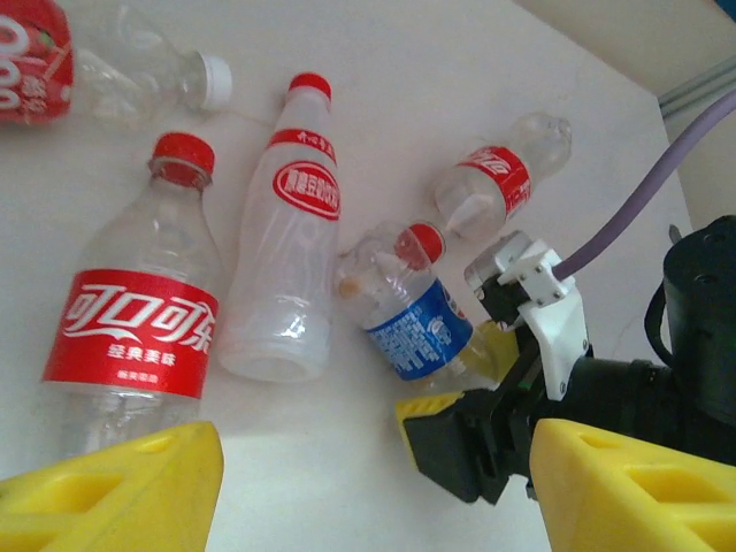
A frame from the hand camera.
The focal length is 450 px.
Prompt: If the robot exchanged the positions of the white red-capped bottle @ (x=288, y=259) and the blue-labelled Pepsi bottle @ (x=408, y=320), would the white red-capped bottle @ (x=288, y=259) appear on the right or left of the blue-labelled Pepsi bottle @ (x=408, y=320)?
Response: right

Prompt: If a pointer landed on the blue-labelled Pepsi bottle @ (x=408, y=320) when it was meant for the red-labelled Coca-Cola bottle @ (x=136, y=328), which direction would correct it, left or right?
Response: left

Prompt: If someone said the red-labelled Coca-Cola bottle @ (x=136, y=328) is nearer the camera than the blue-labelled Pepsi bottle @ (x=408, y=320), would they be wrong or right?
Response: right

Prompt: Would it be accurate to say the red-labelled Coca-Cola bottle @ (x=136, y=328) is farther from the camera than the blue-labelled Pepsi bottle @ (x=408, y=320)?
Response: no

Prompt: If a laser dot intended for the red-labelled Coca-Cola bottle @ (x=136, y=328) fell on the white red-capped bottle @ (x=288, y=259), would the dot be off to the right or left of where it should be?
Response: right

